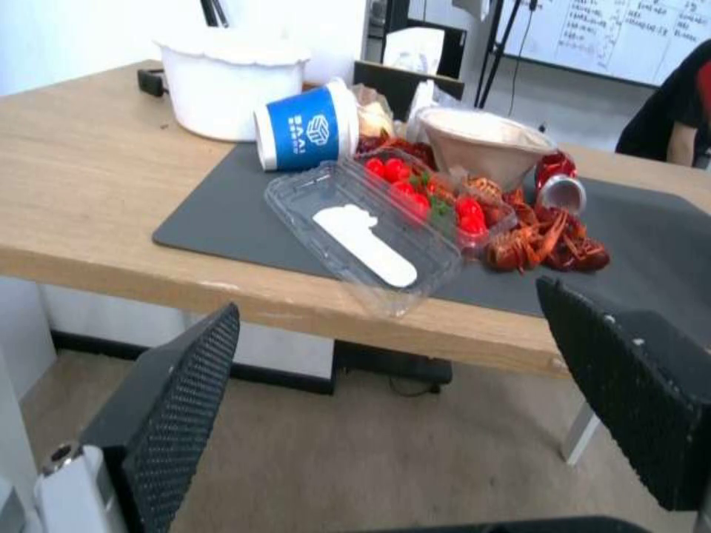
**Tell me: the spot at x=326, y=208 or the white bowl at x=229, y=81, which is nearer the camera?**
The spot at x=326, y=208

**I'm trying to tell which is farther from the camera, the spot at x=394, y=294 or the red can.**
The red can

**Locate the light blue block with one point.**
I don't see a light blue block.

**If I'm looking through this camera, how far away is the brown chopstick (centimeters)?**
This image doesn't seem to have a brown chopstick in it.

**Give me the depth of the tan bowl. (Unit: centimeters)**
Roughly 43.3 centimetres

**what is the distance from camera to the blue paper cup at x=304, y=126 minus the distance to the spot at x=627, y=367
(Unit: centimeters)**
Roughly 34.5 centimetres

